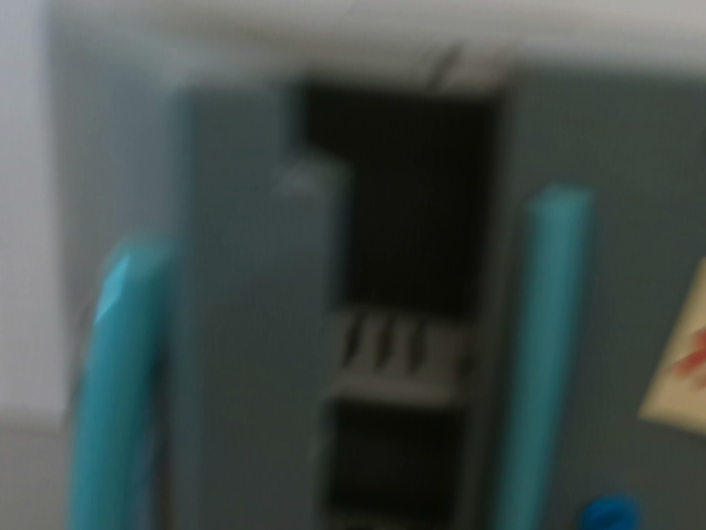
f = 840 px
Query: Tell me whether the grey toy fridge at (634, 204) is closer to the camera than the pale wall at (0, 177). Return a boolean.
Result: true
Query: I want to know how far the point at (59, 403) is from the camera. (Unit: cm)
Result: around 58.7 centimeters
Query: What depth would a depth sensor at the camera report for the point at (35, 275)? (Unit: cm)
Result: around 56.1 centimeters
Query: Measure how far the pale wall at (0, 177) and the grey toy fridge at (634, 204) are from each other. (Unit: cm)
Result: around 41.7 centimeters
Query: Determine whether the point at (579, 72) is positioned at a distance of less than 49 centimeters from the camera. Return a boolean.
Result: true
